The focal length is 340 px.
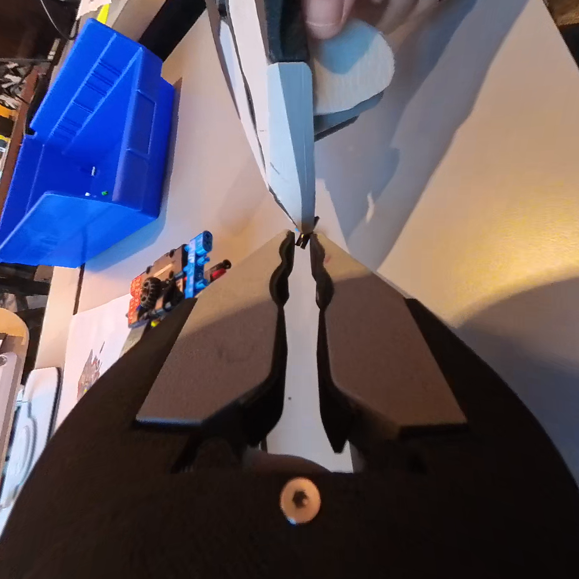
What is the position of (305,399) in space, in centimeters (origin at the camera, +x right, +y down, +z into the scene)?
(1.0, 6.1, 19.3)

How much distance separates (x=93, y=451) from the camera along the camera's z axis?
63 mm

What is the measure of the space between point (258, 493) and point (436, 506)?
26mm

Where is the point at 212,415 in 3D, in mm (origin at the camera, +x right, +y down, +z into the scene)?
(-15, 24, 68)

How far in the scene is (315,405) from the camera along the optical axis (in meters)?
0.188

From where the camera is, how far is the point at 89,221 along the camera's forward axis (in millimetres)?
367

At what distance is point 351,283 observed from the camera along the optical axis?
10.0 centimetres

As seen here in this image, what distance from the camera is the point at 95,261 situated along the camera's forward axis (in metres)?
0.492

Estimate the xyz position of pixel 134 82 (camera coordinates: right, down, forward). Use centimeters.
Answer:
(-16.9, -23.0, 36.2)

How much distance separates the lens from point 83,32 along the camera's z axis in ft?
1.170

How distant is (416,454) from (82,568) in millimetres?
52

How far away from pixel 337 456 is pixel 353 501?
0.437ft

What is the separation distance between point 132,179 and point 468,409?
14.20 inches

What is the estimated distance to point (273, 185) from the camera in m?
0.136

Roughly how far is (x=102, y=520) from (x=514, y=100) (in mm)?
196

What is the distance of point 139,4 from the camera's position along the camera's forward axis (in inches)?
15.55

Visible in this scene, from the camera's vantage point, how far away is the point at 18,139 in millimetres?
1600
